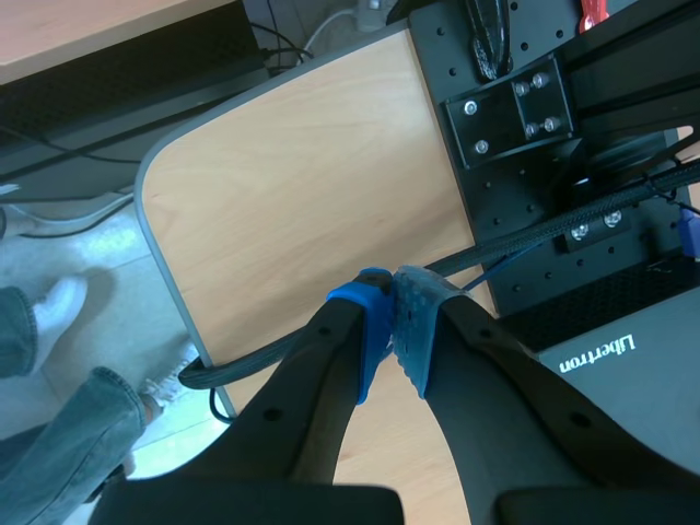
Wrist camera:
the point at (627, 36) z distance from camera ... 22.4 cm
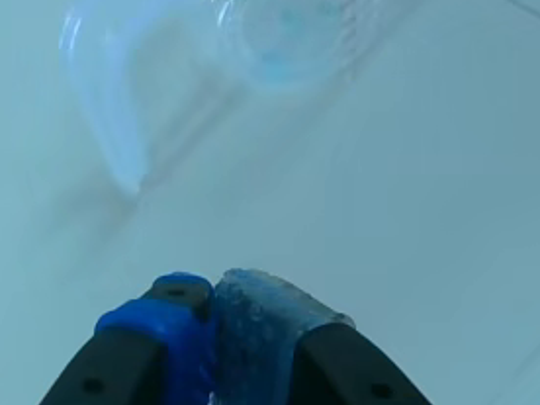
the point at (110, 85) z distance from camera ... 27.1 cm
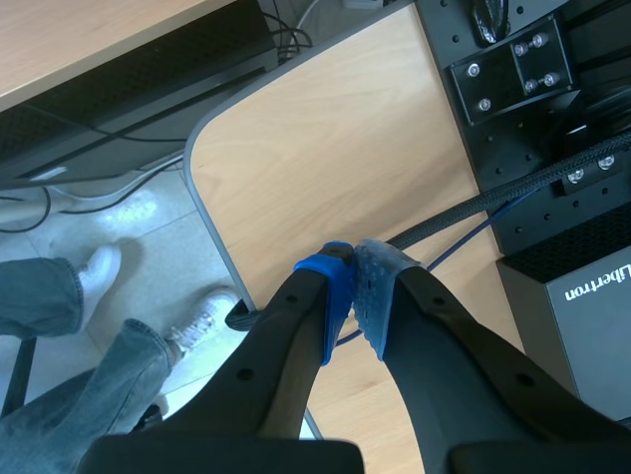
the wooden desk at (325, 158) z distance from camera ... 34.9 cm
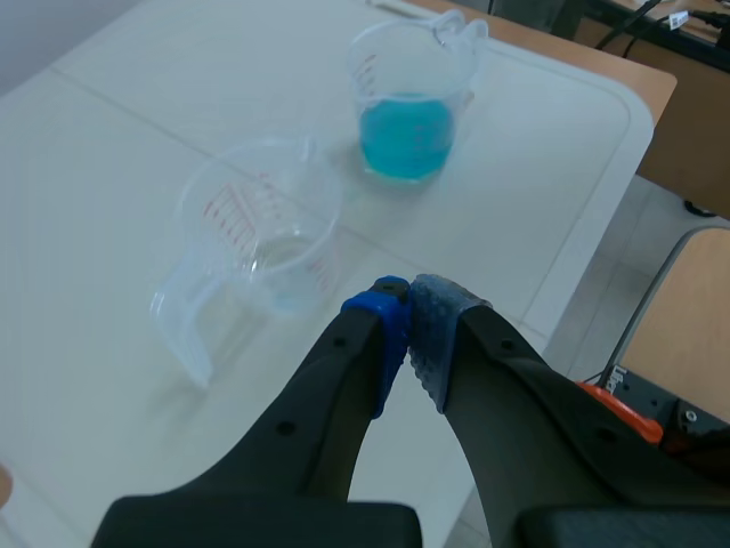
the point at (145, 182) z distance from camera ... 37.5 cm
